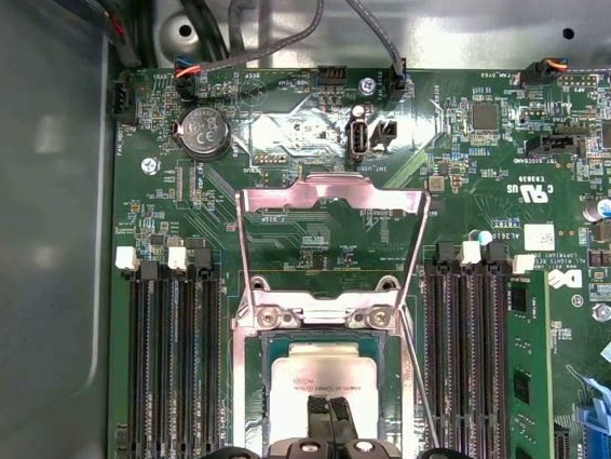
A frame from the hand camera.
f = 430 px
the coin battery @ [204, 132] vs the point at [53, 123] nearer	the point at [53, 123]
